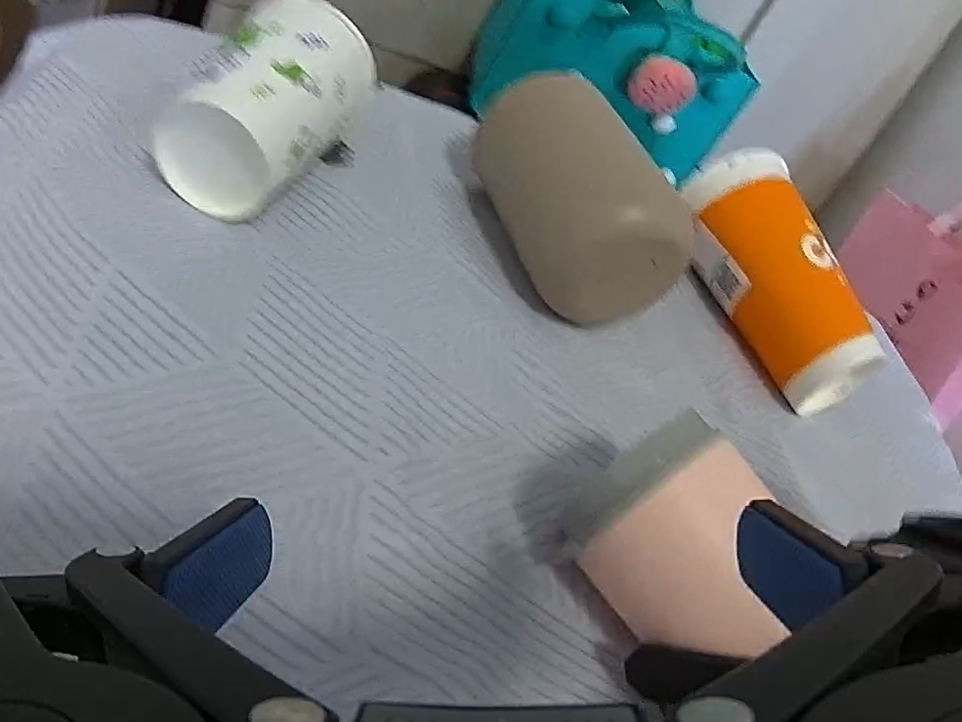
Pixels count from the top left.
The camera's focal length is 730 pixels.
When passing the tan tumbler at (598,228) over to the orange Coco cup at (761,250), does the object travel rightward in the photo?
1. yes 2. no
1
If the orange Coco cup at (761,250) were pushed directly toward the centre of the photo, which way would it move in the image, left or right?
1. right 2. left
2
